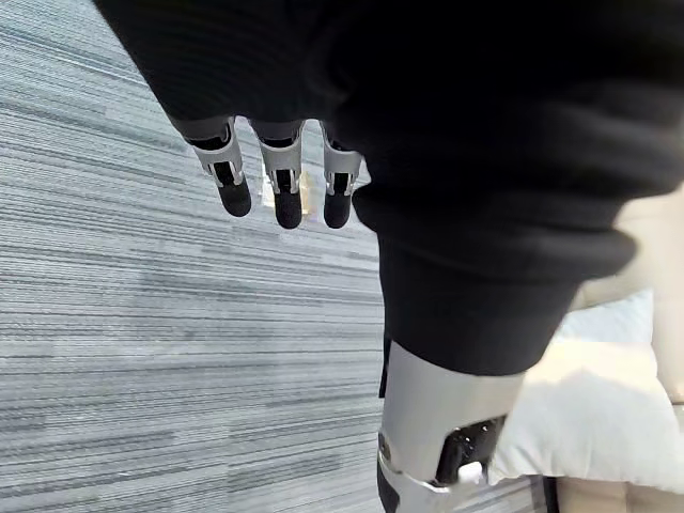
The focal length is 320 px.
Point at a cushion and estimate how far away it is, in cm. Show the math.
Pixel: (592, 416)
Opposite edges: (586, 478), (594, 308)
Size in the image = √((594 − 586)² + (478 − 308)²) = 170 px
Actual size ≈ 37.7 cm
Distance = focal length × actual size / size in the image = 320 × 37.7 / 170 = 71.0 cm
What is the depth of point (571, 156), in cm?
4.5
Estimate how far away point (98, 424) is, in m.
0.43
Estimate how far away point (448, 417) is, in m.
0.07
